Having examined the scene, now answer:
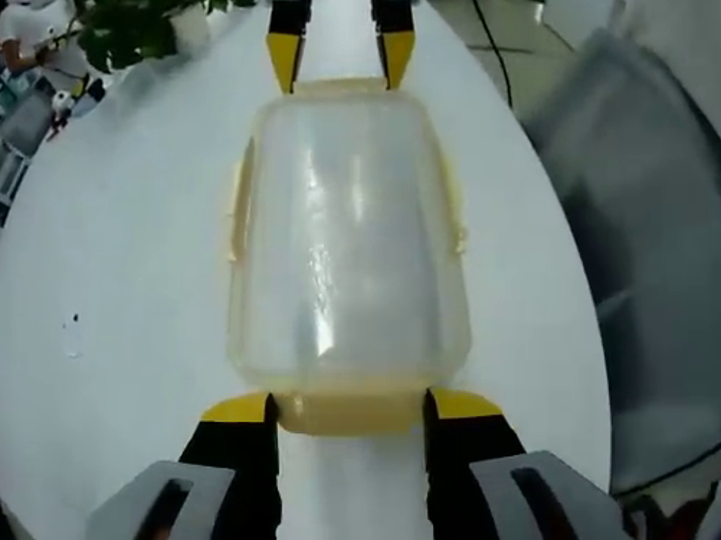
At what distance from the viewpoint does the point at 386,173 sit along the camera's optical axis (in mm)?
207

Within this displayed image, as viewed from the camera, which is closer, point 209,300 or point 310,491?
point 310,491

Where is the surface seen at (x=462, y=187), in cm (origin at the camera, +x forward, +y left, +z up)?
(28.2, -10.1, 7.9)

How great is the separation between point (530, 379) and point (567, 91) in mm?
309

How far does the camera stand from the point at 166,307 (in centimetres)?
26.4

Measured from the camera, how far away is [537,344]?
22.5cm

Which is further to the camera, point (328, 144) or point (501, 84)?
point (501, 84)

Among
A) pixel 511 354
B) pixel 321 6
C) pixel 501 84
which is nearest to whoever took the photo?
pixel 511 354

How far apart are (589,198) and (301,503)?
427mm

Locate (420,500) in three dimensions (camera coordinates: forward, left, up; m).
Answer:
(0.190, -0.050, -0.185)

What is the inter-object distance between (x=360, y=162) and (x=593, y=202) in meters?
0.285

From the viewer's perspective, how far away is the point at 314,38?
416 millimetres

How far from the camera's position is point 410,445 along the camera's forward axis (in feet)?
0.680

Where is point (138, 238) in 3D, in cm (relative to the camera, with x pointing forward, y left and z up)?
(29.8, 26.8, 3.4)

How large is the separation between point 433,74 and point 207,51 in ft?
1.534

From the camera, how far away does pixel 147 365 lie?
244 mm

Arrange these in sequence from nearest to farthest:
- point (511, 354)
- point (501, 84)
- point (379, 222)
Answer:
1. point (379, 222)
2. point (511, 354)
3. point (501, 84)

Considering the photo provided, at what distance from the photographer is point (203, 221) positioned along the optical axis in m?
0.295

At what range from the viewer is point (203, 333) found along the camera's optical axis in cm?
25.2

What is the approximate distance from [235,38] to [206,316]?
57.0 centimetres

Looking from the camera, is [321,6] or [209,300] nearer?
[209,300]

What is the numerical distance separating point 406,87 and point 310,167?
0.237m

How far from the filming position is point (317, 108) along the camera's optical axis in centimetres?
20.0
